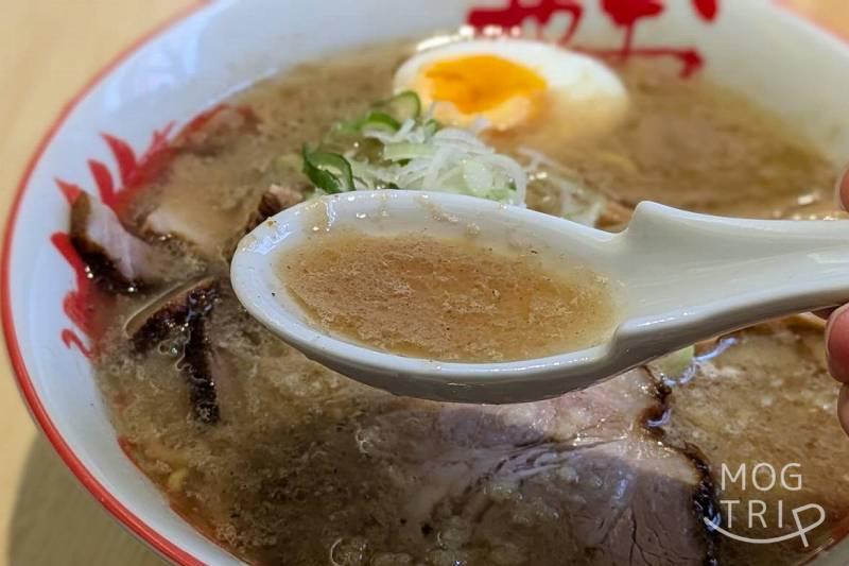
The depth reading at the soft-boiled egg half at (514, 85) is 313 mm.
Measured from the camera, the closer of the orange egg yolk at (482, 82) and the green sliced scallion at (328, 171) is the green sliced scallion.
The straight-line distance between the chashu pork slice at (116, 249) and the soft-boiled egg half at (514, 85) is 110 mm.
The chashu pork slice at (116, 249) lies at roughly 249 mm from the camera.
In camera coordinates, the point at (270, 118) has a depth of 304 mm.
